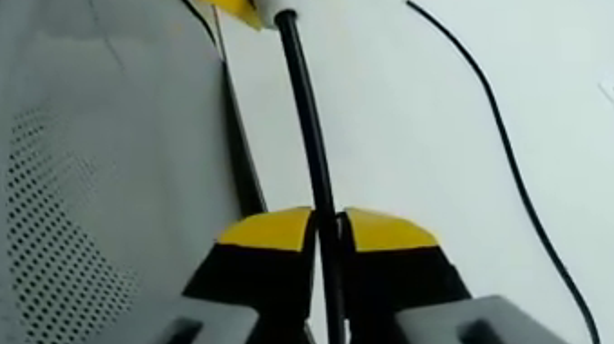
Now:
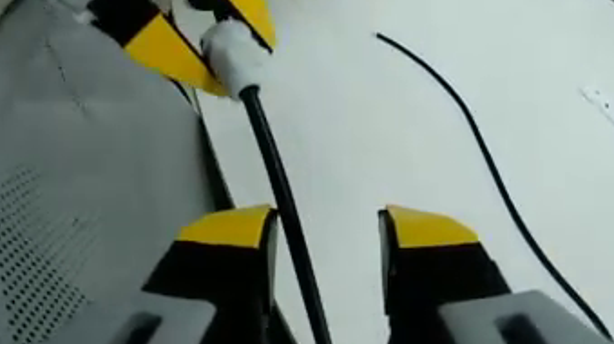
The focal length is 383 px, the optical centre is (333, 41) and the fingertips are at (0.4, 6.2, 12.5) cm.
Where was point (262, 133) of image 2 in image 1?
[295, 60]
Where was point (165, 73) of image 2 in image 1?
out of view
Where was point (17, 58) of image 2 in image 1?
out of view
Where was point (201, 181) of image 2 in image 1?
[221, 135]
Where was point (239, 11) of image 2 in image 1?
out of view
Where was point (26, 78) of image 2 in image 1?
[51, 8]
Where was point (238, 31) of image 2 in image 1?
out of view
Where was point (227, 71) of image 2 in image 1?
out of view
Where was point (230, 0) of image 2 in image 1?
out of view
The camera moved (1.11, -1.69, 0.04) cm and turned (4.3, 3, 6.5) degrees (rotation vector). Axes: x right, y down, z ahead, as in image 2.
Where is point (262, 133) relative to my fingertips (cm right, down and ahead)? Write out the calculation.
Match in image 1: (295, 60)
Lens distortion: too large to triangulate
Depth ≈ 12.8 cm
Right of the camera = (x - centre x) * depth / focal length = (262 - 333) * 12.8 / 383 = -2.4 cm
Down from the camera = (y - centre y) * depth / focal length = (133 - 41) * 12.8 / 383 = 3.1 cm
Offset = (right, down, depth) - fingertips = (-2.4, 3.1, 12.8) - (0.4, 6.2, 12.5) = (-2.8, -3.1, 0.3) cm
Between the fingers? no
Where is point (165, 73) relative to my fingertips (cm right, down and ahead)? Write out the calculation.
Match in image 1: out of view, so can't triangulate
Depth ≈ 13.8 cm
Right of the camera ≈ -6.5 cm
Down from the camera ≈ 1.2 cm
Offset = (right, down, depth) - fingertips = (-6.5, 1.2, 13.8) - (0.4, 6.2, 12.5) = (-6.9, -5.0, 1.3) cm
Between the fingers? no
